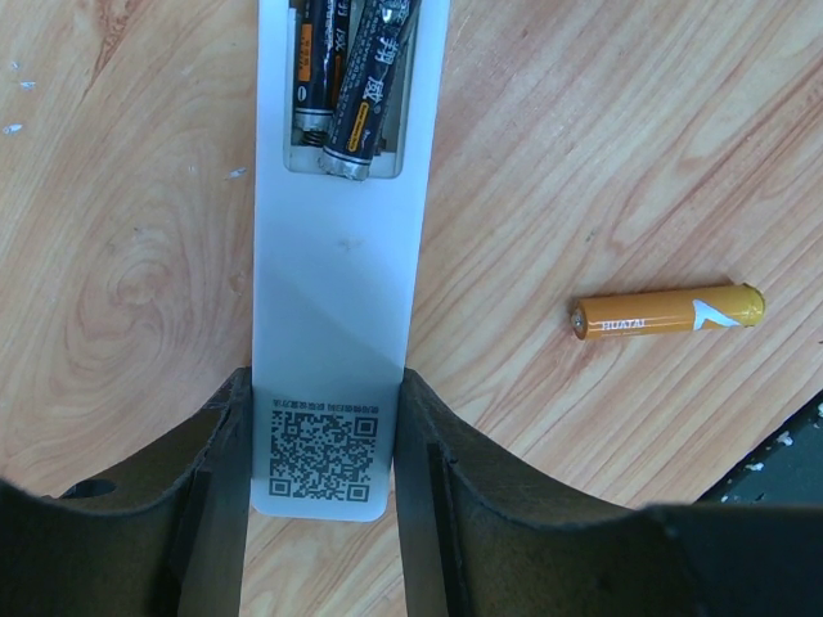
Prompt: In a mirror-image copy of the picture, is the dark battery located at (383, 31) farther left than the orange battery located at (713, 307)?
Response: No

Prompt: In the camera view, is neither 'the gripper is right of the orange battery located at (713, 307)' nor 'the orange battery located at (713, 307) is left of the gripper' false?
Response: No

